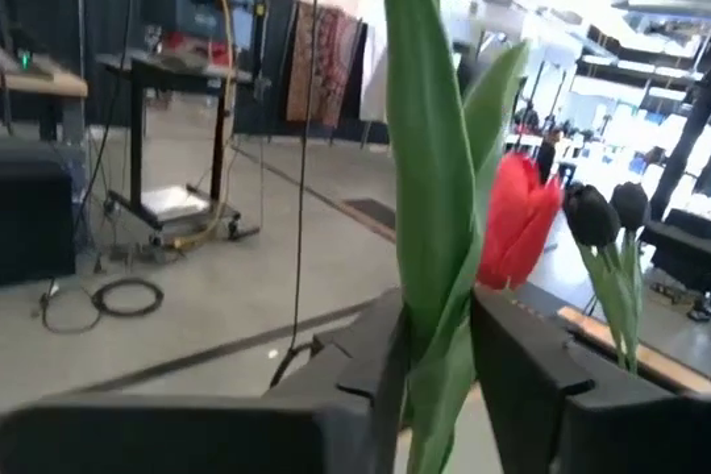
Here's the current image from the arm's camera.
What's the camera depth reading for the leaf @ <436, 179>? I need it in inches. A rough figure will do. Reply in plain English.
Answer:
Looking through the camera, the leaf @ <436, 179> is about 3 inches away.
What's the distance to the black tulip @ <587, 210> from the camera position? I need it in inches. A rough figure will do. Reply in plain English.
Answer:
The distance between the lens and the black tulip @ <587, 210> is 12 inches.
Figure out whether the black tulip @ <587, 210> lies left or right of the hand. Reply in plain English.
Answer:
Relative to the end effector, the black tulip @ <587, 210> falls on the right.
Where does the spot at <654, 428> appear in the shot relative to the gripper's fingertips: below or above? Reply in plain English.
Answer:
In the shot, the spot at <654, 428> is below the gripper's fingertips.
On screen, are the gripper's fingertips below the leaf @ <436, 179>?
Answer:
Yes.
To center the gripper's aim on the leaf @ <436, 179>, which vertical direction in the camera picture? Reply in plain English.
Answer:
As shown by the wrist cam, the gripper reaches the leaf @ <436, 179> in aim by moving up.
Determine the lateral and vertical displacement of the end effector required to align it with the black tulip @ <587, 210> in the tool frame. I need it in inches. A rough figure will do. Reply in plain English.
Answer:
To line the gripper up with the black tulip @ <587, 210> in its own frame, it should move 5 inches right and 1 inch down.
